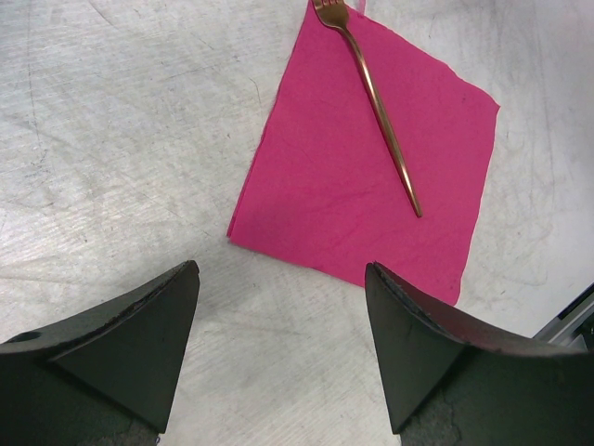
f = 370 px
Query: Which side of the fingers is the napkin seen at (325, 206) on, and how far over (inches)?
Result: From here, 1.0in right.
Query: What's the camera's distance to the napkin (inches)?
Result: The camera is 10.3in from the napkin.
